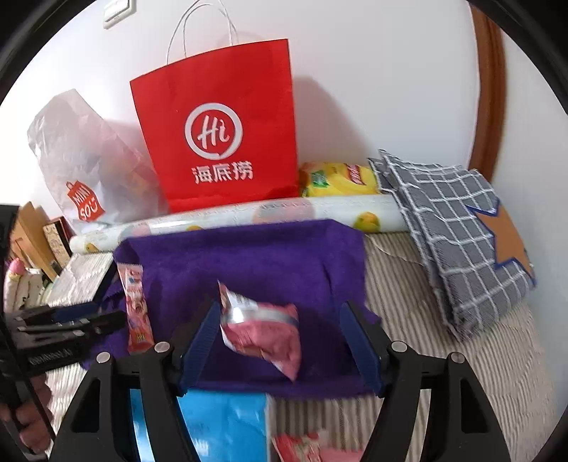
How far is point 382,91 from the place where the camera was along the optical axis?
30.4cm

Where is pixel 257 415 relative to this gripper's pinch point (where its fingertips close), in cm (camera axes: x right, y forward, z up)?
(-1.6, -1.9, -7.3)

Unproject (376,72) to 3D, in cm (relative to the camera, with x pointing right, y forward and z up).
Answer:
(17.9, 27.9, 32.5)

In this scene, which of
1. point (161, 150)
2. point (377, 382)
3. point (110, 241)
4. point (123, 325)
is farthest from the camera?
point (110, 241)

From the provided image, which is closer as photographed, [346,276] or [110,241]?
[346,276]

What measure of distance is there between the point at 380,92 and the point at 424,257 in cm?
31.6

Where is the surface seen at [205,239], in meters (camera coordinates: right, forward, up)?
(-0.106, 0.295, 0.010)

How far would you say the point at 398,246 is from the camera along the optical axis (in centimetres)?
29.4

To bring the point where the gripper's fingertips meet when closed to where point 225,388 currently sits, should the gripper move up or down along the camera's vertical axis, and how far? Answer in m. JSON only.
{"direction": "down", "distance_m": 0.068}

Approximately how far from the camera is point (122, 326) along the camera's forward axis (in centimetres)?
14.8

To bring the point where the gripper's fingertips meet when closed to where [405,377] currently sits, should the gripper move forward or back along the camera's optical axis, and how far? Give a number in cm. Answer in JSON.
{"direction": "back", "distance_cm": 7.5}

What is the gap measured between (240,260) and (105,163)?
28.1 centimetres

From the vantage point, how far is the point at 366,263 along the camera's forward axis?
27.5 cm

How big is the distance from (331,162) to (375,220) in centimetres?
18.2

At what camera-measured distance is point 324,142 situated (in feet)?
1.267

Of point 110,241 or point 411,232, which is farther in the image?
point 110,241

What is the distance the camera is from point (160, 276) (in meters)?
0.276

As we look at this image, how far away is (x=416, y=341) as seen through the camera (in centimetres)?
18.6

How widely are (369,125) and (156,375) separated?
1.527 feet

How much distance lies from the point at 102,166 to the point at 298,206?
12.79 inches

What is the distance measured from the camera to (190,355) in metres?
0.071

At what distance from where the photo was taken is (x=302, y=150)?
15.69 inches

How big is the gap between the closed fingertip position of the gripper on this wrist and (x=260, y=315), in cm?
3.6

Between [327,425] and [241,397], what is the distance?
0.088 m

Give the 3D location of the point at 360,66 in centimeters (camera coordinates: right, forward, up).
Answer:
(14.6, 27.6, 32.9)

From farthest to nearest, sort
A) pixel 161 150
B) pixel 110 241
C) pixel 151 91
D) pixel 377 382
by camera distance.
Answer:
pixel 110 241 → pixel 161 150 → pixel 151 91 → pixel 377 382
